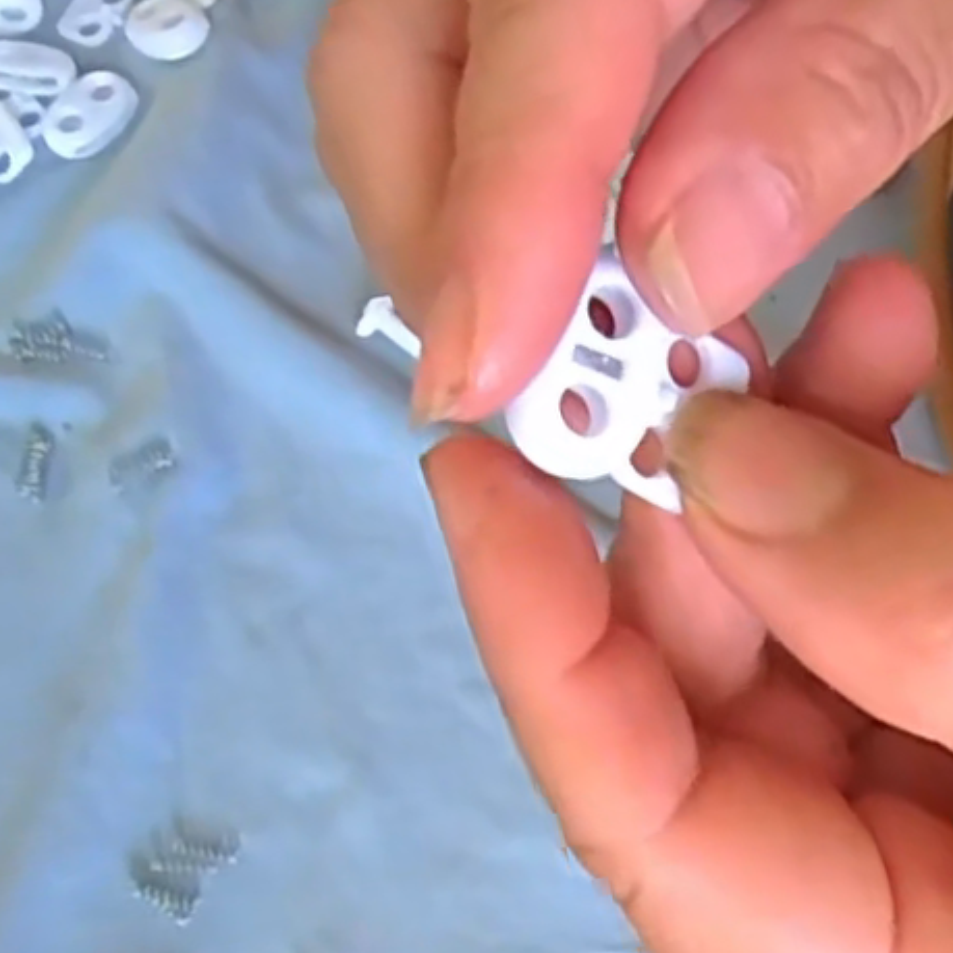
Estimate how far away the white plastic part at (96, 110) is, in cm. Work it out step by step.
Endpoints: (49, 149), (128, 81)
Real size: about 2.2 cm
Apparent size = sqrt((128 - 49)^2 + (149 - 81)^2) = 104 px
Focal length: about 1250 px
Depth = focal length * real size / apparent size = 1250 * 2.2 / 104 = 26.4 cm
